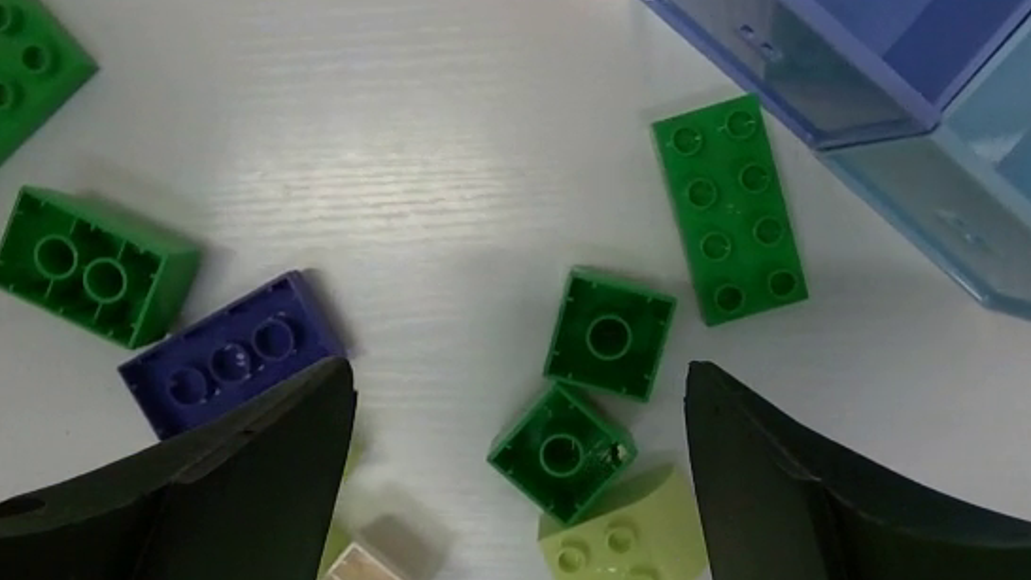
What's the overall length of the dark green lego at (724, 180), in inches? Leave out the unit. 2.4
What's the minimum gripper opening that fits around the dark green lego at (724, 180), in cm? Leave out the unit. 3.2
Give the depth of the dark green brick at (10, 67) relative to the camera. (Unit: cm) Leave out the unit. 22.0
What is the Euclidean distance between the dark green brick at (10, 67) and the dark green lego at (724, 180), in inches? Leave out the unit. 8.5
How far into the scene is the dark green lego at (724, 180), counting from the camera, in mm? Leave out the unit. 218
